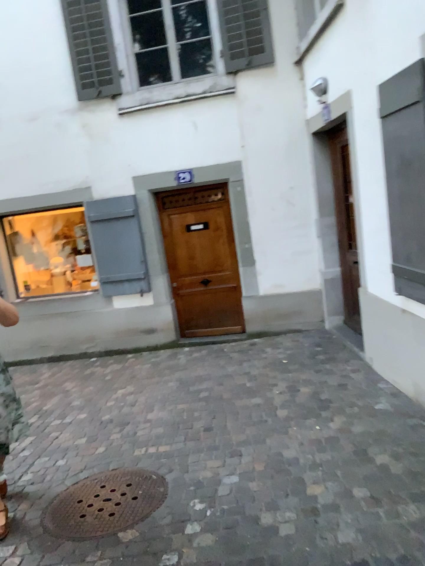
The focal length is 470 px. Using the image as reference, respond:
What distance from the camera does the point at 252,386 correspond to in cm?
421

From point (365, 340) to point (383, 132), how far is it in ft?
6.33

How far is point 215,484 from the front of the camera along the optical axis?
8.98 feet

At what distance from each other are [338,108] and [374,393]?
96.9 inches

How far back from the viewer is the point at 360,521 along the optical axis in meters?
2.19

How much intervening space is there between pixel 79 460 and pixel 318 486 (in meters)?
1.72

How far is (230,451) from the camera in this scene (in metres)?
3.10

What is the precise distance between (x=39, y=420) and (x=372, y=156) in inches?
142

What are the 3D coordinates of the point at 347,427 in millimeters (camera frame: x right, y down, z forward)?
(906, 1000, 3156)

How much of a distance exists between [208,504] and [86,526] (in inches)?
26.4

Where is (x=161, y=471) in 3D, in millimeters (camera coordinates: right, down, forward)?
(-317, 1235, 3010)

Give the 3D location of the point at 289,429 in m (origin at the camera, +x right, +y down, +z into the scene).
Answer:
(0.54, 1.05, 3.26)

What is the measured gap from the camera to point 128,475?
3027mm

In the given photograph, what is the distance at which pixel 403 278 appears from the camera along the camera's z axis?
3197 millimetres

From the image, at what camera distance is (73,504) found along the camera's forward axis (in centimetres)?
279

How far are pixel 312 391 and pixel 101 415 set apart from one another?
5.96ft

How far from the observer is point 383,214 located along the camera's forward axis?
11.5 ft

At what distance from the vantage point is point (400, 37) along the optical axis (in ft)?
9.44
